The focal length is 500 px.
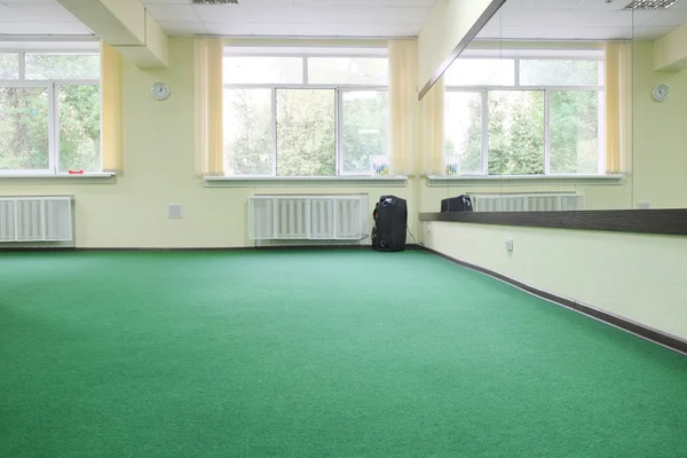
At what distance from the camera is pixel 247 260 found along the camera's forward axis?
5184 millimetres

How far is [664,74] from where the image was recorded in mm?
1947

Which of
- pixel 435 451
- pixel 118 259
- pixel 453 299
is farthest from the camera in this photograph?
pixel 118 259

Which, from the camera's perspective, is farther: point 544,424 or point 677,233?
point 677,233

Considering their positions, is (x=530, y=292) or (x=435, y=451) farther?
(x=530, y=292)

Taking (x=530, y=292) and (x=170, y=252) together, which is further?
(x=170, y=252)

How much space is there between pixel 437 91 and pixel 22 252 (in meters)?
5.43

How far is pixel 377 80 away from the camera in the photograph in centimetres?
668

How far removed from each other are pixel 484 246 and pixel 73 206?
5.17m

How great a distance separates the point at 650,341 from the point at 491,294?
113 cm

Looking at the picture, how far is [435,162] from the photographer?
5973 millimetres

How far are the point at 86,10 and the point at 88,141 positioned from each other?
2259mm

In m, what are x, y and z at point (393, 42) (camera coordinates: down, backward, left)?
(-2.41, -6.49, -0.64)

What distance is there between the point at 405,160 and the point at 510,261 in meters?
3.18

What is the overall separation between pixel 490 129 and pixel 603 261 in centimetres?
207

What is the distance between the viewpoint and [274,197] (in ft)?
20.9

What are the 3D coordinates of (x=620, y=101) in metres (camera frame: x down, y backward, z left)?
(-0.59, -2.30, -1.27)

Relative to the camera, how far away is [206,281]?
3.67m

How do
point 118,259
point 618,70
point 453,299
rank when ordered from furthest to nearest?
1. point 118,259
2. point 453,299
3. point 618,70

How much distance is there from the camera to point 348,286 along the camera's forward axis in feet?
11.1

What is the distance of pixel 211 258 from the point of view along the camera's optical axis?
215 inches

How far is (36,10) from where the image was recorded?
18.1 ft

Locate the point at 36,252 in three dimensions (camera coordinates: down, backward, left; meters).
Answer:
(0.29, -6.25, 3.83)
